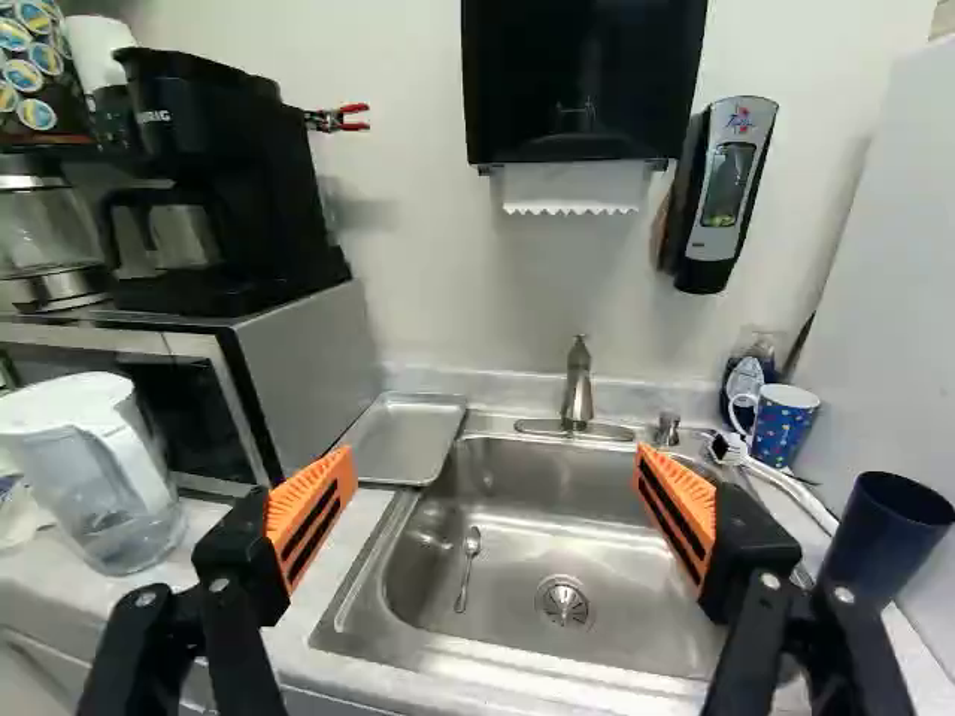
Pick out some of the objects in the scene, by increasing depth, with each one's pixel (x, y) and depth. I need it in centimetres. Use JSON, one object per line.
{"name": "black paper towel dispenser", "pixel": [545, 79], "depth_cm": 44.2}
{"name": "silver microwave", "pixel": [232, 406], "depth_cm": 50.8}
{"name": "silver faucet", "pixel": [576, 410], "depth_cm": 52.6}
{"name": "black coffee maker", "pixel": [238, 228], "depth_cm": 56.1}
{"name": "blue mug", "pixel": [785, 412], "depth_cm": 61.3}
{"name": "white dish brush", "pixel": [730, 449], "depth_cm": 65.6}
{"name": "stainless steel sink", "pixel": [527, 554], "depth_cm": 75.1}
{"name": "metal spoon", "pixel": [472, 542], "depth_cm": 75.8}
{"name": "metal baking tray", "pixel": [403, 439], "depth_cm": 76.1}

